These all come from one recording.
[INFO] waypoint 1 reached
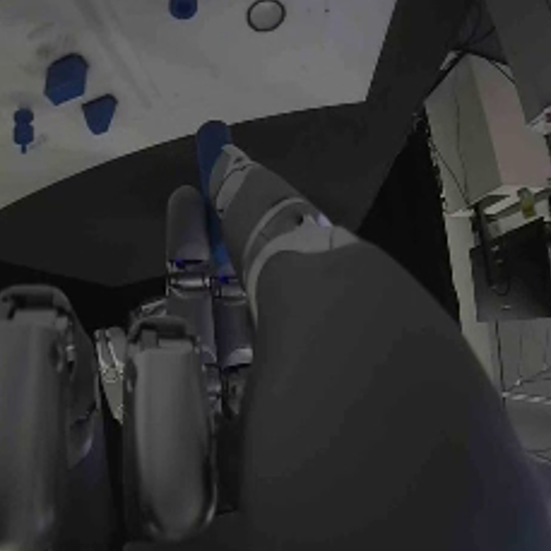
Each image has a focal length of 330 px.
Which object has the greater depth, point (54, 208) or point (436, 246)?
Point (436, 246) is the farther one.
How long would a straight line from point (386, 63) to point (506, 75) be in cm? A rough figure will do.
157 cm
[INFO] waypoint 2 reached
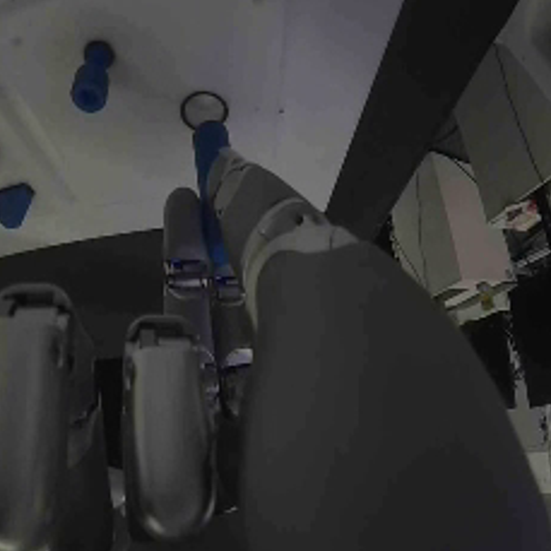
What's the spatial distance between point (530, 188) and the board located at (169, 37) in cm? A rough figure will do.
~98 cm
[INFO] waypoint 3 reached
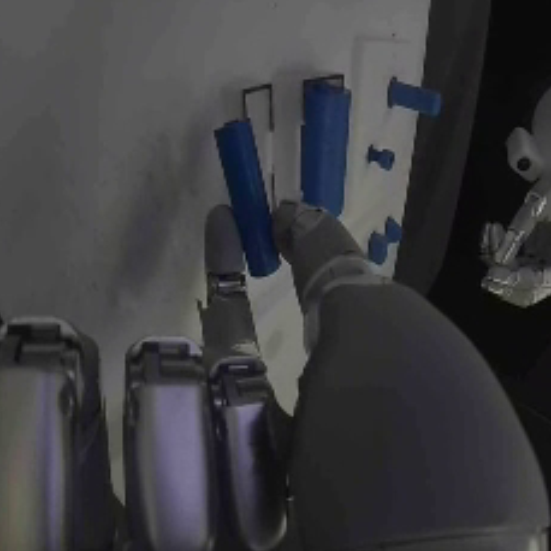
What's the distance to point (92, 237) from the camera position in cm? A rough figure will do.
Maybe 11 cm.
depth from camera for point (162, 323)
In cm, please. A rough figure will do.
I'd estimate 15 cm.
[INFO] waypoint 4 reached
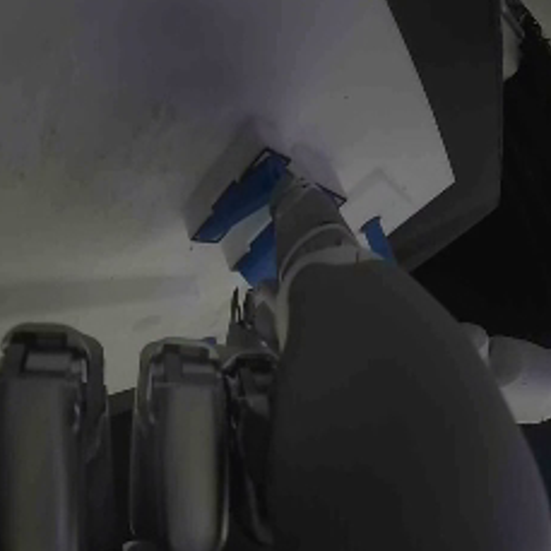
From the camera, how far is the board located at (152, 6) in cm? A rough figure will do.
Around 7 cm.
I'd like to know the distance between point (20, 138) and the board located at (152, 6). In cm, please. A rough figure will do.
Best guess: 5 cm.
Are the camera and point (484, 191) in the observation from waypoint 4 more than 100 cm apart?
No.
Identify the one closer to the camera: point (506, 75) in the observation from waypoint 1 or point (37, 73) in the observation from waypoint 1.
I'd say point (37, 73) in the observation from waypoint 1.
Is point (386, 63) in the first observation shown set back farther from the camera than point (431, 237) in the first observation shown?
No.
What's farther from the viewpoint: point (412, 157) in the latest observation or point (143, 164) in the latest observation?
Point (412, 157) in the latest observation is more distant.
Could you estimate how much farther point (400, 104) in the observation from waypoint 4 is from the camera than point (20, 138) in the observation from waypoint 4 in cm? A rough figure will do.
That's about 8 cm.
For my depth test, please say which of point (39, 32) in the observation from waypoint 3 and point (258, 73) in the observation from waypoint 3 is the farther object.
Point (258, 73) in the observation from waypoint 3 is farther.
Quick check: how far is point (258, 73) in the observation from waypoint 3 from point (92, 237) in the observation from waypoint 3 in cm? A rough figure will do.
It comes to 10 cm.
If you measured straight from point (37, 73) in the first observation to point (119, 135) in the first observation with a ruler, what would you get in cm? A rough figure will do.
About 9 cm.
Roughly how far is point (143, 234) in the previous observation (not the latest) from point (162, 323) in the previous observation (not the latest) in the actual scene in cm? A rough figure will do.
Roughly 4 cm in a straight line.
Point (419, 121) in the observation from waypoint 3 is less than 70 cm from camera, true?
Yes.
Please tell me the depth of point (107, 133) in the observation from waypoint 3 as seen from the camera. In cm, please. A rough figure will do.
Its depth is about 11 cm.
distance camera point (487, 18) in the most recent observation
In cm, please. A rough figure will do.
Looks like 13 cm.
